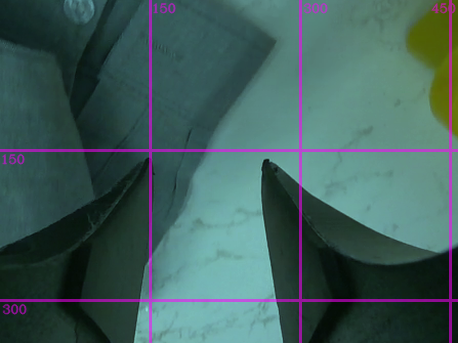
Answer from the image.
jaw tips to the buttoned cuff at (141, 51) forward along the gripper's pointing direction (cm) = 4
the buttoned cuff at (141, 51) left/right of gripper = left
